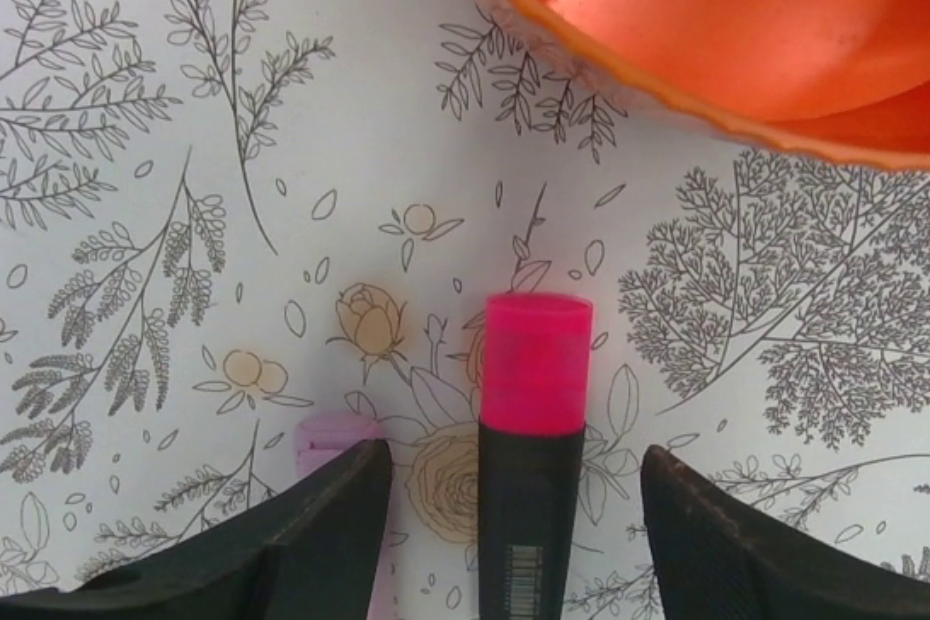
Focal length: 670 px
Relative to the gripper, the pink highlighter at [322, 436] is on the left.
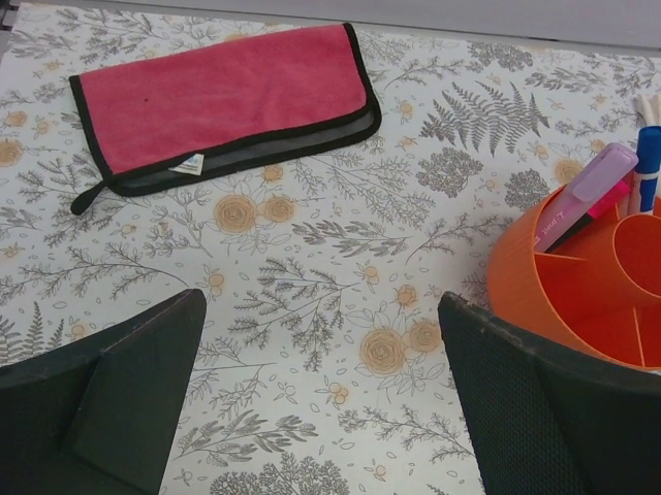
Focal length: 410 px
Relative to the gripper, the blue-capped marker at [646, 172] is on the right.
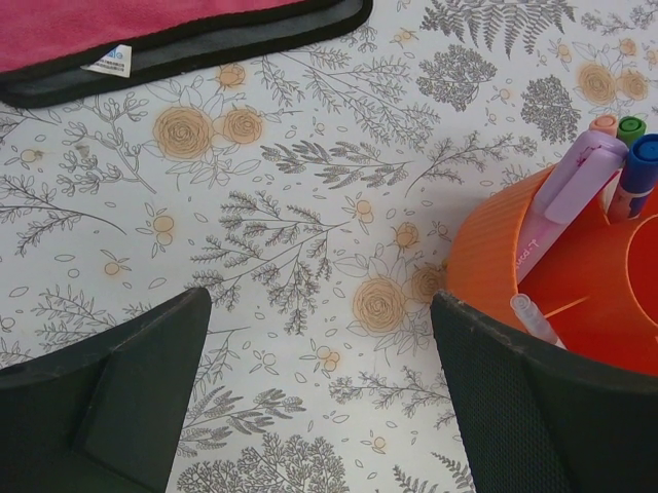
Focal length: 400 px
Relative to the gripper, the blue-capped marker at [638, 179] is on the right.
